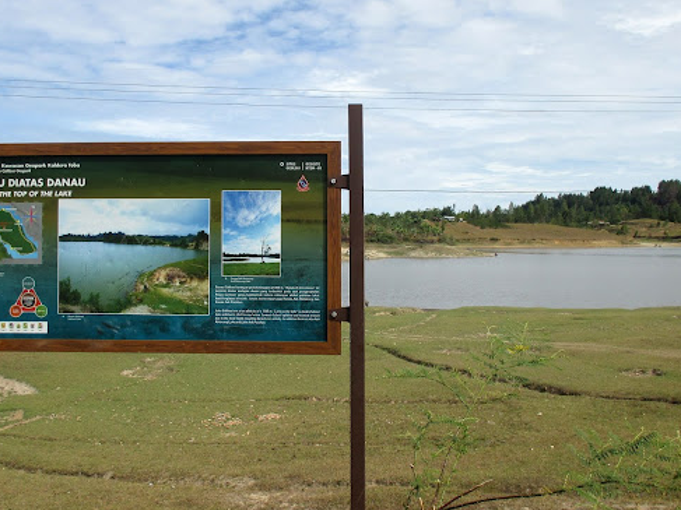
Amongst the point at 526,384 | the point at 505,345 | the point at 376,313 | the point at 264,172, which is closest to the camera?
the point at 264,172

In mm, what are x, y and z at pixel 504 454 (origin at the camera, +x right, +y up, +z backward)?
(1880, -2297, -8008)

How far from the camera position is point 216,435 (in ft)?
30.4

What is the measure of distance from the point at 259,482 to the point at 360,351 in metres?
3.65

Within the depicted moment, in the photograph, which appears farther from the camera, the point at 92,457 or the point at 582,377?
the point at 582,377

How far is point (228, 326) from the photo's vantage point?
4455 millimetres

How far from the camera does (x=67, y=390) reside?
12.4m

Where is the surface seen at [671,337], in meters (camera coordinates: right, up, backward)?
(8.13, -2.02, -17.01)

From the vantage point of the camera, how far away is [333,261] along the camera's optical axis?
14.3ft

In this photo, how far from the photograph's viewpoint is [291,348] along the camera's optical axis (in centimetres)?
435

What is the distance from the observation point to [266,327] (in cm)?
441

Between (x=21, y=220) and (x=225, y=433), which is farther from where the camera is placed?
(x=225, y=433)

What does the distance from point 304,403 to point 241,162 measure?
712 cm

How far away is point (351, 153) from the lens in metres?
4.24

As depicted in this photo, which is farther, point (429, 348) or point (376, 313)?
point (376, 313)

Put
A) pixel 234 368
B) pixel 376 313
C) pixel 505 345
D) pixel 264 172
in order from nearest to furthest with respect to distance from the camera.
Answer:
pixel 264 172 < pixel 505 345 < pixel 234 368 < pixel 376 313

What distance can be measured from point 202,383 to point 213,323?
28.1ft

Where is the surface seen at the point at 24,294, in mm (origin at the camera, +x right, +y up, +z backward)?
(-2105, -260, -4669)

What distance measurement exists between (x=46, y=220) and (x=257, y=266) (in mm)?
1493

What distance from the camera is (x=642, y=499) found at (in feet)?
21.5

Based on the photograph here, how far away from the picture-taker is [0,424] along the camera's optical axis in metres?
10.3

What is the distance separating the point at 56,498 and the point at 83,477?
776mm

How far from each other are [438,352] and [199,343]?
38.9ft
